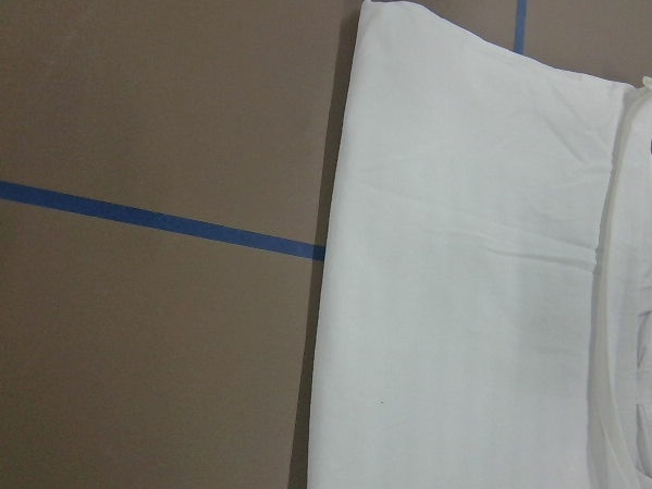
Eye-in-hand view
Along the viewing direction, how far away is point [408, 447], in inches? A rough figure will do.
It's about 13 inches away.
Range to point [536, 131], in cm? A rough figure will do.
42 centimetres, roughly.
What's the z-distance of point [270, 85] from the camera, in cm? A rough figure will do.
It's about 34 centimetres away.
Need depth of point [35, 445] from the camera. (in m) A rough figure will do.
Estimated at 0.27 metres.
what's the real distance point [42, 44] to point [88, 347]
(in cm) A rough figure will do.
Roughly 18 centimetres.
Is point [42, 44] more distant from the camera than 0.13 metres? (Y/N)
Y
